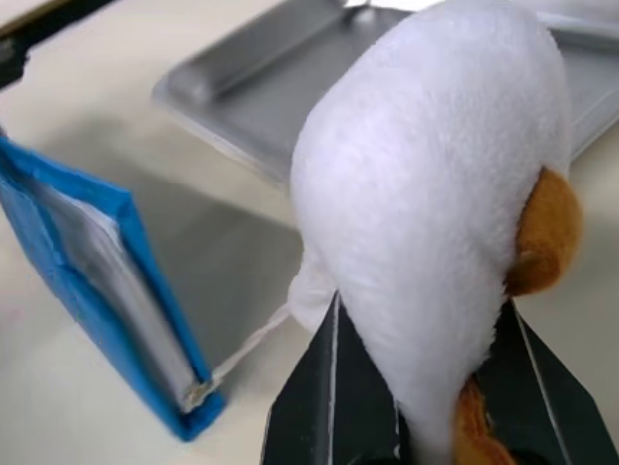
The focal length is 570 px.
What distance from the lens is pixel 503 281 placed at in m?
0.066

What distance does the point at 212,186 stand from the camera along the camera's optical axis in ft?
1.030

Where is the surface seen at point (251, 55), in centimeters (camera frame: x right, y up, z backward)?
(-4.2, 12.8, -41.7)

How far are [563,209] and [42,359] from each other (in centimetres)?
24.9

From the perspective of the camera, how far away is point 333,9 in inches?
17.35

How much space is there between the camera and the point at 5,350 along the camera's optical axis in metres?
0.274

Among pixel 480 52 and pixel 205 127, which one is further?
pixel 205 127

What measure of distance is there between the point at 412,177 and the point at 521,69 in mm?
22

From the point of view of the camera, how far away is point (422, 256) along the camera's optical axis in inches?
2.42

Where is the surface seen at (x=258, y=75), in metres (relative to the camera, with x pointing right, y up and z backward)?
(-0.036, 0.112, -0.412)

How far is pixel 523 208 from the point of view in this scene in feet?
0.218

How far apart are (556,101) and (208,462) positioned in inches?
6.34

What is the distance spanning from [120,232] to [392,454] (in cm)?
11.3

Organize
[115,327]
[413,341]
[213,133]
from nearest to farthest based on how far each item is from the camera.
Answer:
1. [413,341]
2. [115,327]
3. [213,133]

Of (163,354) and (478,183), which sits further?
(163,354)

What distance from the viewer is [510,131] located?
0.066 metres

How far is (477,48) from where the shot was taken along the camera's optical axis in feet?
0.231
